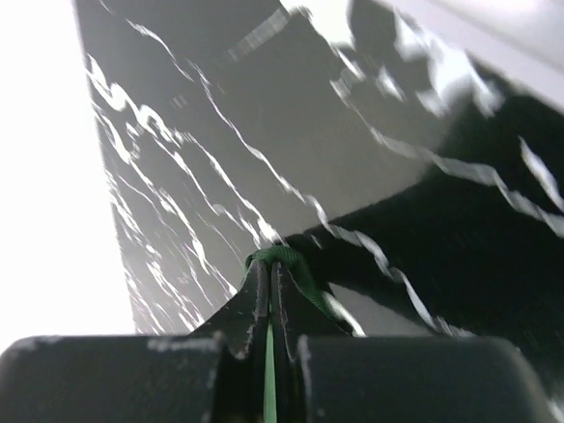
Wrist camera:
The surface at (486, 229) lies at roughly eight centimetres from the camera.
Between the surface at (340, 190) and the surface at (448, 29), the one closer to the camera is the surface at (448, 29).
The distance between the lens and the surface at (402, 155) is nine centimetres.
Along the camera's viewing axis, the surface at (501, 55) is seven centimetres out.
